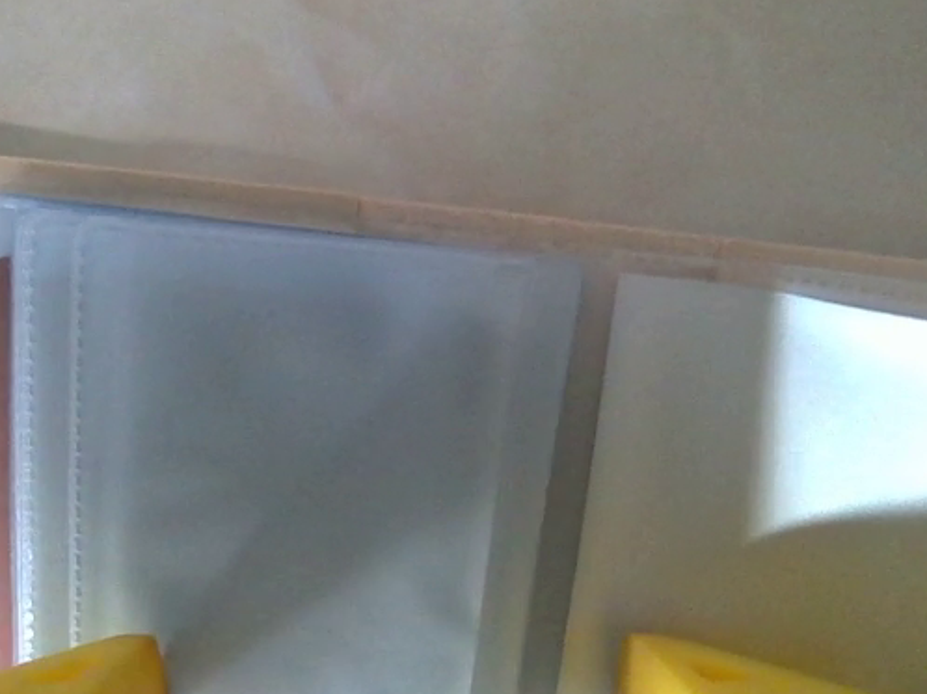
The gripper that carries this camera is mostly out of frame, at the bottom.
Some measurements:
Query: Please find the distance between the thin reddish strip at column 0, row 480 and the gripper's fingertips. Reply in plain English.
Result: Measured at the fingertips, my distance to the thin reddish strip at column 0, row 480 is 2.2 inches.
